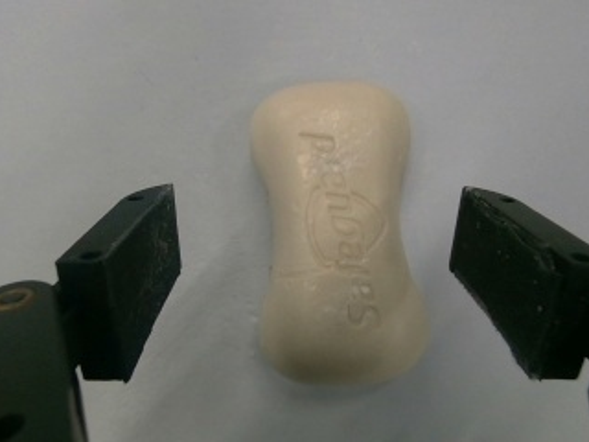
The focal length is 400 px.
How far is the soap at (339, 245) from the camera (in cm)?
12.0
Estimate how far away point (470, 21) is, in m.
0.150
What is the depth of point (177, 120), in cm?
14.9
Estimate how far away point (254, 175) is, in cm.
14.6
